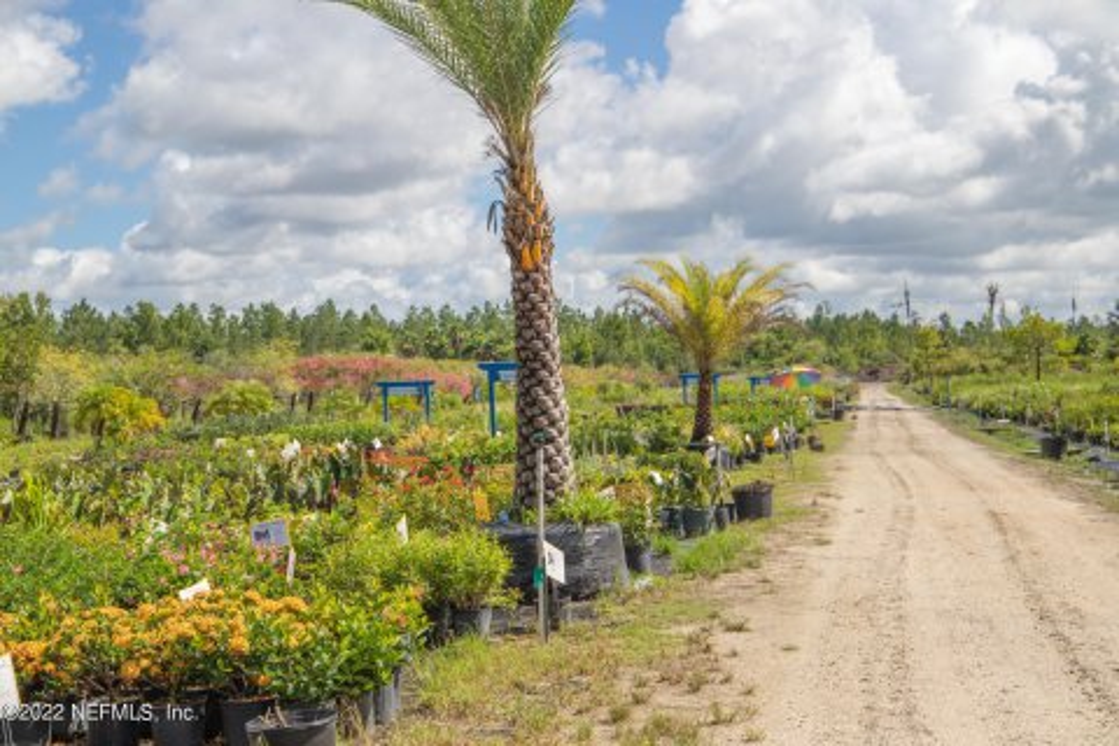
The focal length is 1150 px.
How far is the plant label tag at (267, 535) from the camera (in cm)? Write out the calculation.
Opposite edges: (250, 532), (288, 532)
True size: about 25.9 cm
Size in the image = 288 - 250 = 38 px
Depth = focal length * true size / size in the image = 1150 * 25.9 / 38 = 783.8 cm
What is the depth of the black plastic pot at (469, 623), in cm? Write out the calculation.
Opposite edges: (451, 620), (492, 620)
True size: about 30.5 cm
Size in the image = 492 - 451 = 41 px
Depth = focal length * true size / size in the image = 1150 * 30.5 / 41 = 855.5 cm
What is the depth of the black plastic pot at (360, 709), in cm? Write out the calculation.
Opposite edges: (369, 690), (369, 733)
True size: about 23.4 cm
Size in the image = 733 - 690 = 43 px
Depth = focal length * true size / size in the image = 1150 * 23.4 / 43 = 625.8 cm
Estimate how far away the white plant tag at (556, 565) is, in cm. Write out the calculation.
Opposite edges: (553, 545), (555, 583)
True size: about 28.1 cm
Size in the image = sqrt((555 - 553)^2 + (583 - 545)^2) = 38 px
Depth = focal length * true size / size in the image = 1150 * 28.1 / 38 = 850.4 cm
